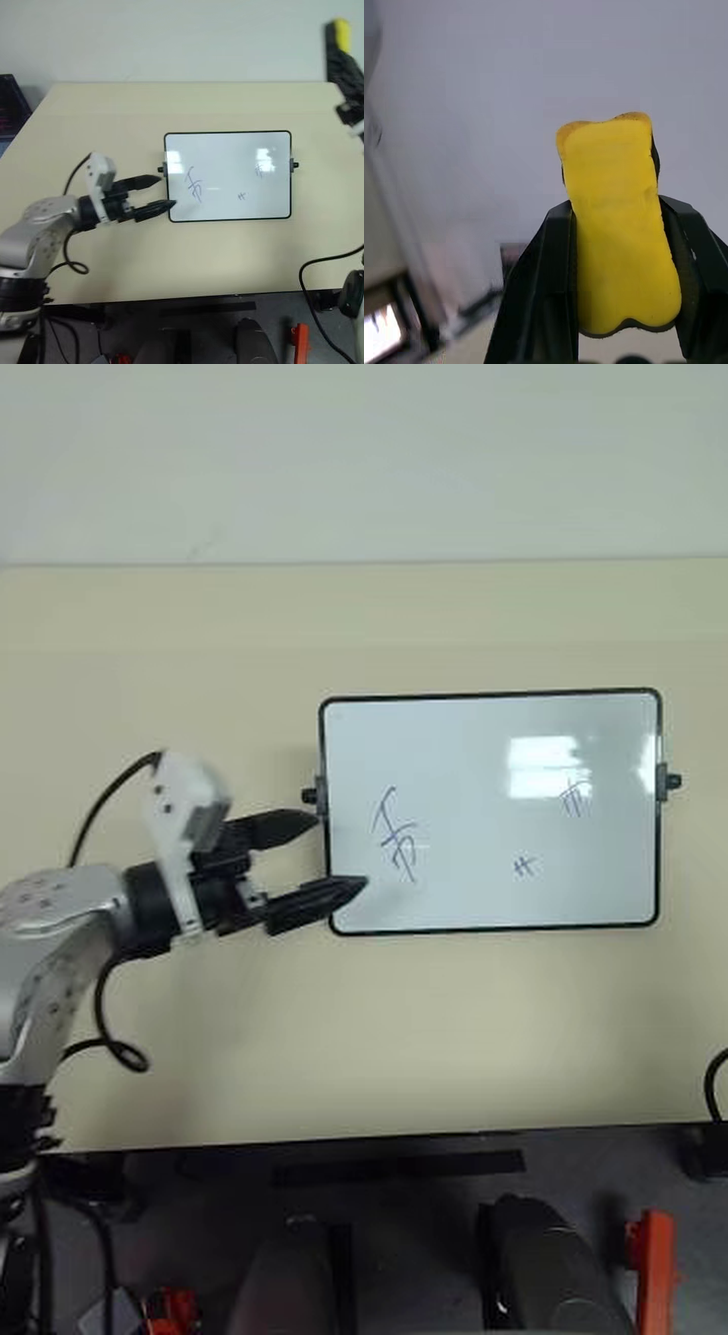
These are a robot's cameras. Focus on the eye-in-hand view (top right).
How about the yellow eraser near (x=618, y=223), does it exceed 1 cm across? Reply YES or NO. YES.
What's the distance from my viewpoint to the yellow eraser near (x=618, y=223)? Approx. 3.0 in.
